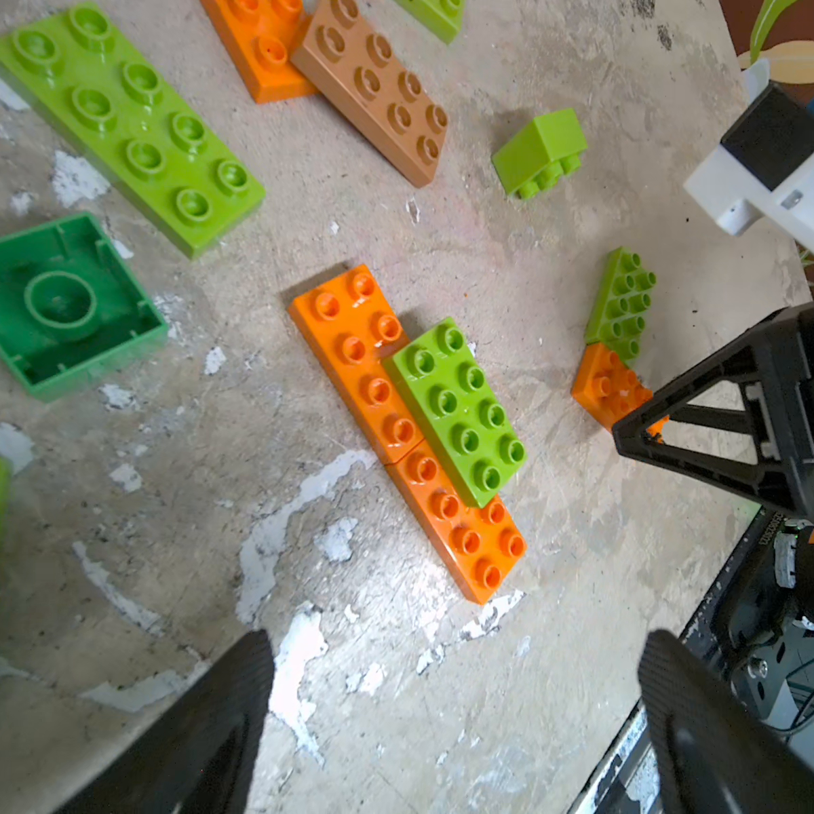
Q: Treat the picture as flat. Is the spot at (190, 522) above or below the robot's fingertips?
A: In the picture, the spot at (190, 522) is above the robot's fingertips.
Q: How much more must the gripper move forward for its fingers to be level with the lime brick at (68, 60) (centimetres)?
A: 8.9 centimetres from the fingertips.
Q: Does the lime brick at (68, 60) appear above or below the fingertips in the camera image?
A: In the camera image, the lime brick at (68, 60) is above the fingertips.
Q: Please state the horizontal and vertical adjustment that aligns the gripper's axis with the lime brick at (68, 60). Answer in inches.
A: It's 4.3 inches left and 4.3 inches up.
